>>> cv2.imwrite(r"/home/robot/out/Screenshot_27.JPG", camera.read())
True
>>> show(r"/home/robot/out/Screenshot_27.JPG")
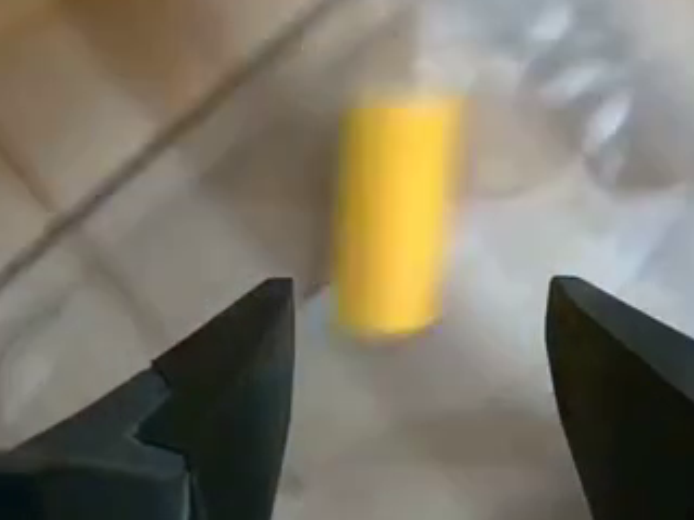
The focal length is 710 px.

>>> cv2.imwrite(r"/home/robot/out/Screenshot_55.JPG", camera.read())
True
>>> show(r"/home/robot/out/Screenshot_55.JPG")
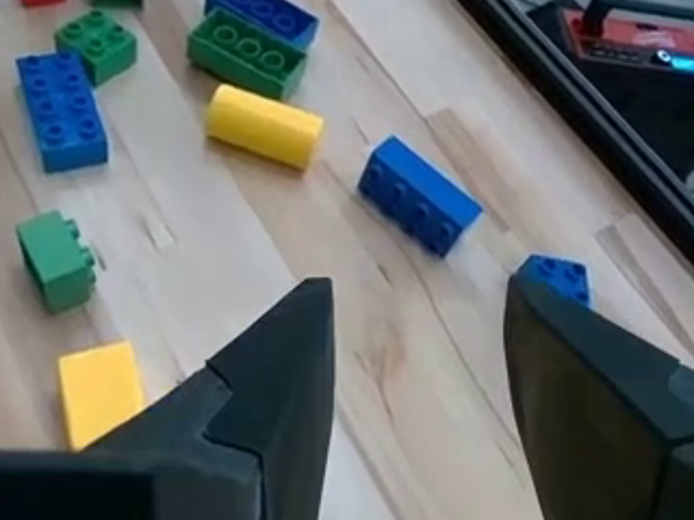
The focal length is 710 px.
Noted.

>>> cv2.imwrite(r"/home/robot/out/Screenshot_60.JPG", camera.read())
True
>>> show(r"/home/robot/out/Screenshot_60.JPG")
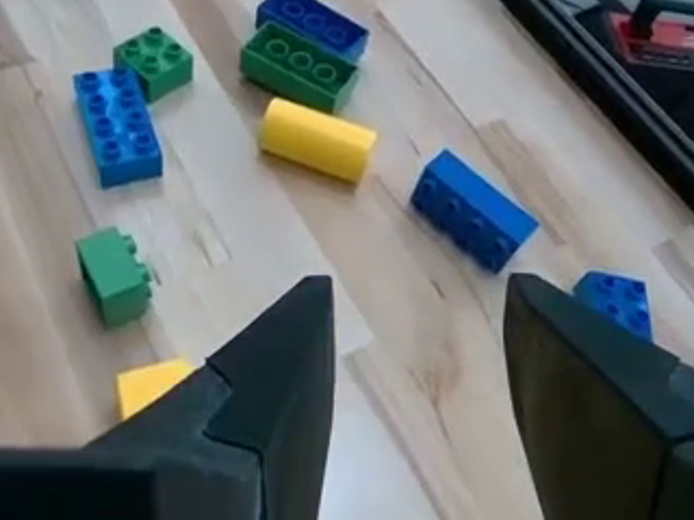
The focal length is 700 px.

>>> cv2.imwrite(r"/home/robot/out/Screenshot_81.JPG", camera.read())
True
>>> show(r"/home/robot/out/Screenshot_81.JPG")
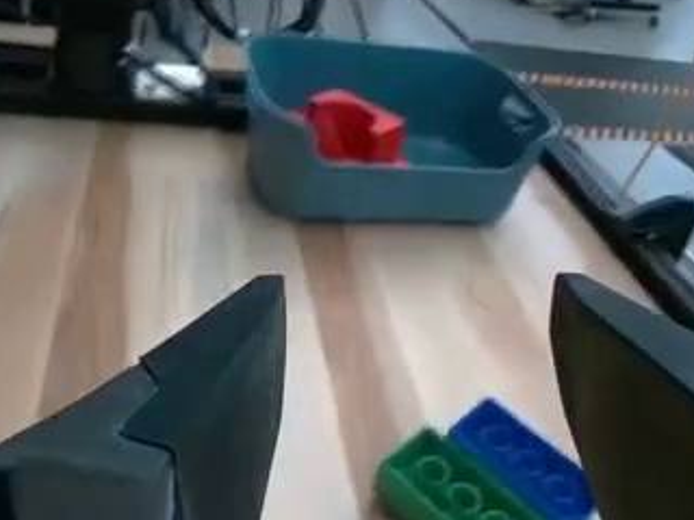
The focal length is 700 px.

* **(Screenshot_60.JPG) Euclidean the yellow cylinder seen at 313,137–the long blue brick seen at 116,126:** 10cm
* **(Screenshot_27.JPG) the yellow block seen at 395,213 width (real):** 4cm
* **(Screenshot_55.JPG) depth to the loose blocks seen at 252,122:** 38cm
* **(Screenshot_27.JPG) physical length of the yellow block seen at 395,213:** 8cm
